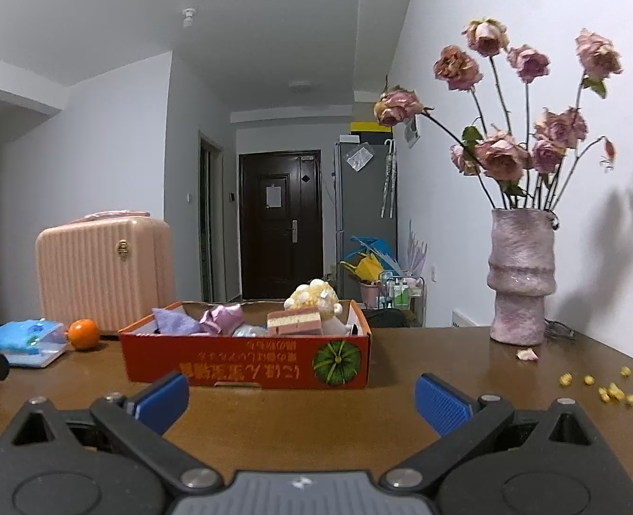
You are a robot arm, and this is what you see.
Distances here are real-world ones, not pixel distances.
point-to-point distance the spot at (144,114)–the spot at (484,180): 279.8 centimeters
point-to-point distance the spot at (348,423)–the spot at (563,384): 29.8 centimeters
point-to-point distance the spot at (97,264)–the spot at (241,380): 39.8 centimeters
